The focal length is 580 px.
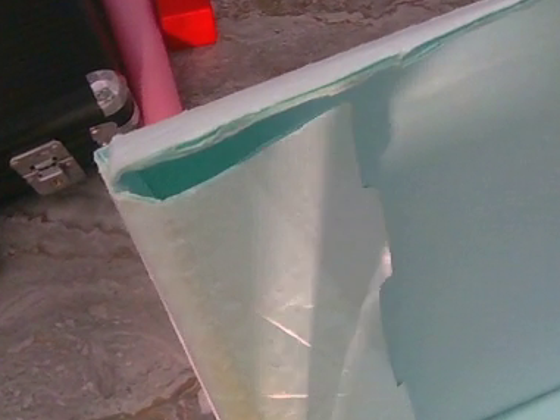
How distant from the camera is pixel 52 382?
28.6cm

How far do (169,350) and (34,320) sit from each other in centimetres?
7.5

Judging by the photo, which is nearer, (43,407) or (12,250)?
(43,407)

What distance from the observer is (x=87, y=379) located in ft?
0.94

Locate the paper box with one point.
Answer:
[526,178]

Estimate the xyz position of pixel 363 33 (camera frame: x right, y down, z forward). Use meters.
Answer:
(0.050, -0.107, 0.362)

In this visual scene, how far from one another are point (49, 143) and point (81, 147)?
1.8 cm

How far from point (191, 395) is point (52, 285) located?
9.7cm

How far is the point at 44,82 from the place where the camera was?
10.85 inches

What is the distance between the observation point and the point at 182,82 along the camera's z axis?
13.83 inches

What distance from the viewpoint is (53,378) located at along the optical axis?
0.941 ft

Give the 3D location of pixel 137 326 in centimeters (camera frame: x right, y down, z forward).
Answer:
(-7.5, 6.1, 29.6)

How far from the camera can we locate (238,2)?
37.3cm

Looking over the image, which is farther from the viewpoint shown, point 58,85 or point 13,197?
point 13,197

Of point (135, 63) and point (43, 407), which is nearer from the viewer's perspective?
point (43, 407)

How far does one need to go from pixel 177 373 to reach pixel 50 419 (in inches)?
2.65

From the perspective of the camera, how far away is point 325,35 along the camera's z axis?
0.36m

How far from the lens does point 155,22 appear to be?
338 millimetres
